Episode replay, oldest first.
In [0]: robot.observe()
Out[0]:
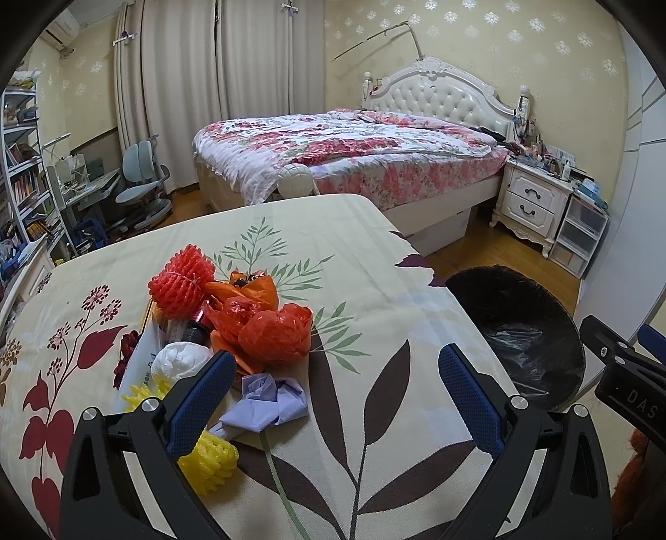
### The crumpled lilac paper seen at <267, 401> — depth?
14.4 cm

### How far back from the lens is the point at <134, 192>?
163.5 cm

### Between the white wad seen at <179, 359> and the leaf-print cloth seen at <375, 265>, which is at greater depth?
The leaf-print cloth

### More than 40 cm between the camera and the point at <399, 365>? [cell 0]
No

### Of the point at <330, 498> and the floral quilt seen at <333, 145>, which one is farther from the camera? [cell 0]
The floral quilt seen at <333, 145>

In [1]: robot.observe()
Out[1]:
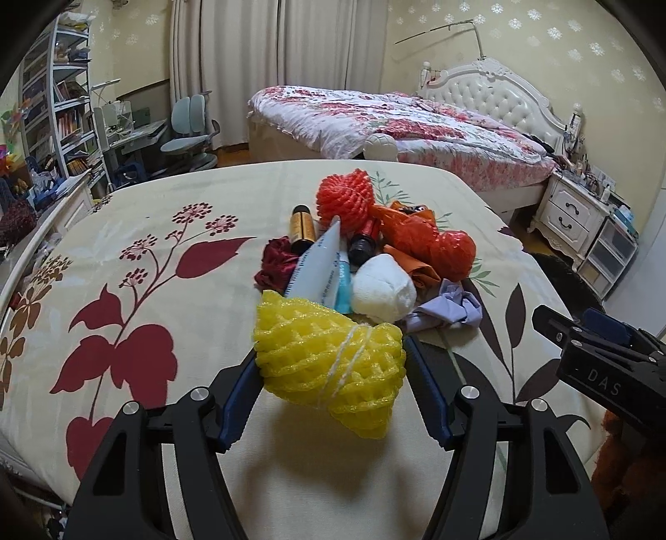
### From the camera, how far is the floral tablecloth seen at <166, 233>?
25.6 cm

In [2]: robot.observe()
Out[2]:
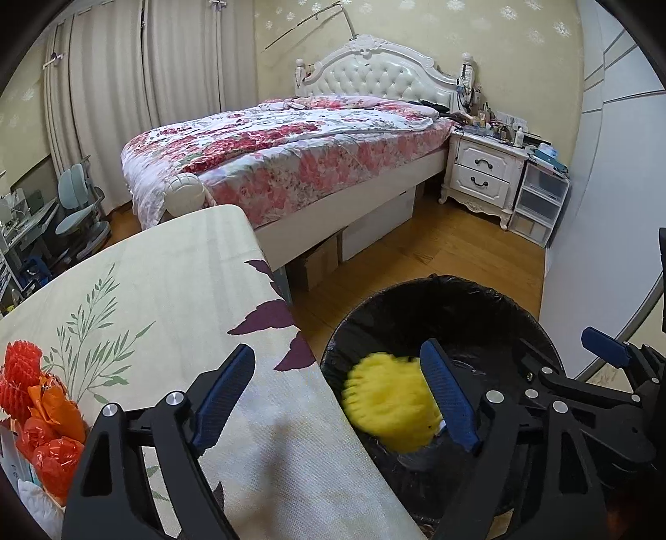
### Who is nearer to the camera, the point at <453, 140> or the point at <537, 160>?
The point at <537, 160>

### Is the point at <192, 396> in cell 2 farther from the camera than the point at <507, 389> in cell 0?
No

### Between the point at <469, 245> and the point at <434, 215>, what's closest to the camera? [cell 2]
The point at <469, 245>

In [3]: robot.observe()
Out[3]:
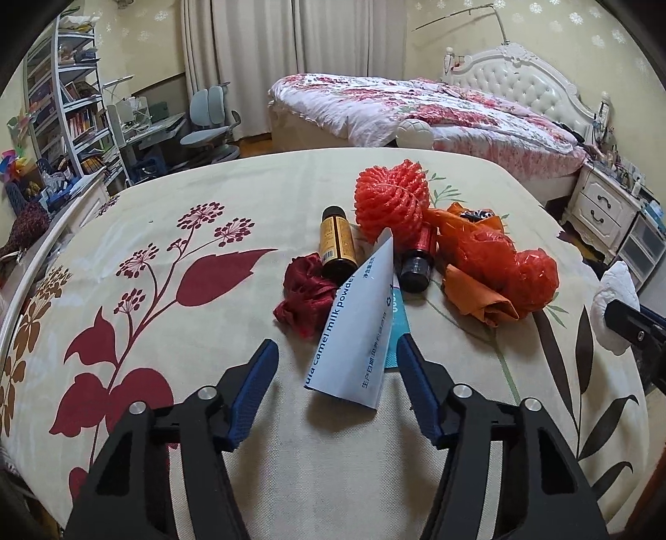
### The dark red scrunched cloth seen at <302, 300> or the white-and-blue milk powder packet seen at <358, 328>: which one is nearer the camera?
The white-and-blue milk powder packet

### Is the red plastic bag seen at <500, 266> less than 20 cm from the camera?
Yes

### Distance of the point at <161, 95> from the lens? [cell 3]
162.9 cm

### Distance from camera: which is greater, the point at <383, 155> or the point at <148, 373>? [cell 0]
The point at <383, 155>

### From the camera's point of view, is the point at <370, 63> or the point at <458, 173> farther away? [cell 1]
The point at <370, 63>

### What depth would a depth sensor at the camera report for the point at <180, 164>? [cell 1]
200.1 cm

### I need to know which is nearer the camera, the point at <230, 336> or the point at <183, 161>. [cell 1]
The point at <230, 336>

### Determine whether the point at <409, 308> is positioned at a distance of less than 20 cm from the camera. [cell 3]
Yes

